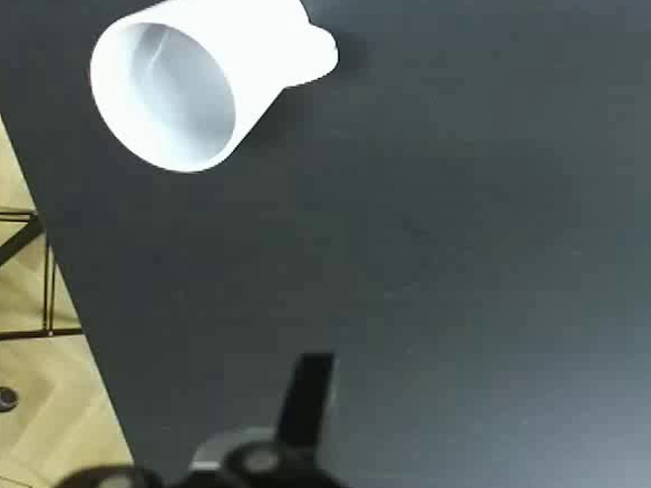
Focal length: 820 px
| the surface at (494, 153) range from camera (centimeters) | 58 |
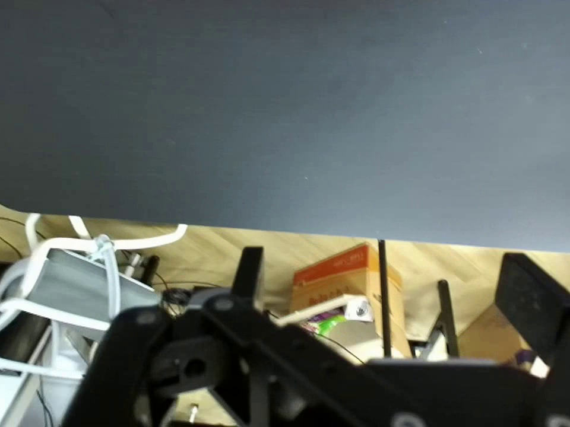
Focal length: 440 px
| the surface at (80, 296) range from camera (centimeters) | 148 |
